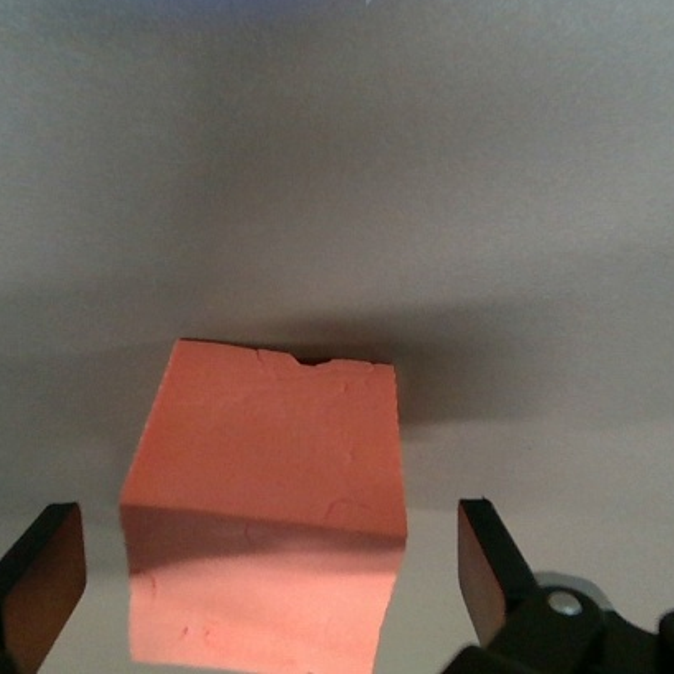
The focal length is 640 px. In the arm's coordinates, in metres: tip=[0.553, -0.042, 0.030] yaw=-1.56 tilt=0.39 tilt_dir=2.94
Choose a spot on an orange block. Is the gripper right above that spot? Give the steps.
Orange block: pixel (264, 526)
Going straight down, the gripper lands at: (272, 513)
Error right in the image ≈ 0.001 m
Error up in the image ≈ 0.019 m, ignoring height (the point only appears below the landing spot because of the viewpoint)
Image right, in the arm's axes = (cos(yaw), sin(yaw)) = (cos(-1.56), sin(-1.56)) = (0.011, -1.000)
Image up, in the arm's axes = (-sin(yaw), cos(yaw)) = (1.000, 0.011)
Move = error right × image right + error up × image up = 0.001 × (0.011, -1.000) + 0.019 × (1.000, 0.011) = (0.019, -0.001) m
Target = tip + move = (0.553, -0.042) + (0.019, -0.001) = (0.572, -0.043) m
Length of the move = √(0.019² + (-0.001)²) = 0.019 m
Lined up (within 0.02 m)? 0.019 < 0.02, so yes
